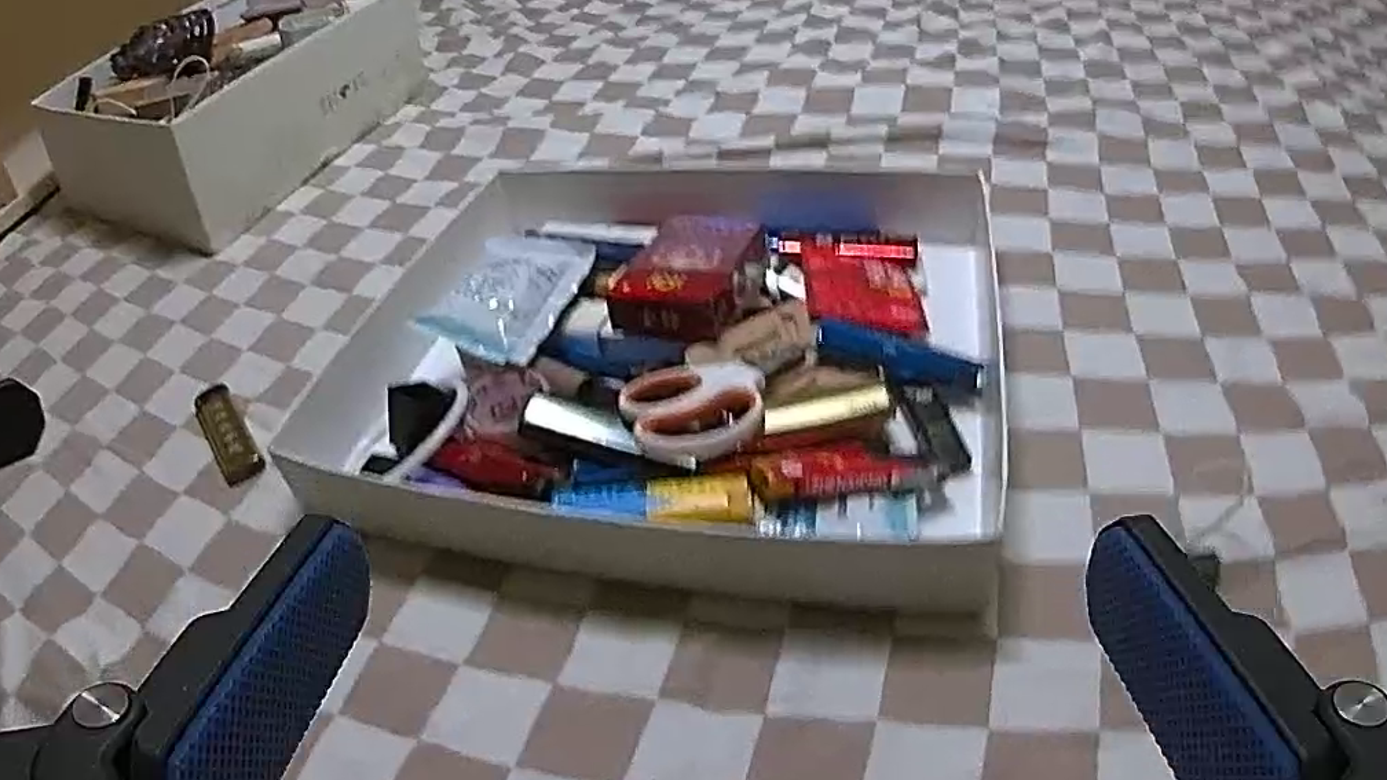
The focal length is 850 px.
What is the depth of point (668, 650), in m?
0.294
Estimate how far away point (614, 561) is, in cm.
30.9
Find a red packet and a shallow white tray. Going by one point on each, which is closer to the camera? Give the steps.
Red packet: pixel (859, 290), depth ≈ 42.6 cm
Shallow white tray: pixel (950, 570), depth ≈ 27.6 cm
Compare the depths: 27.6 < 42.6
Answer: shallow white tray
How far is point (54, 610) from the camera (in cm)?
28.8
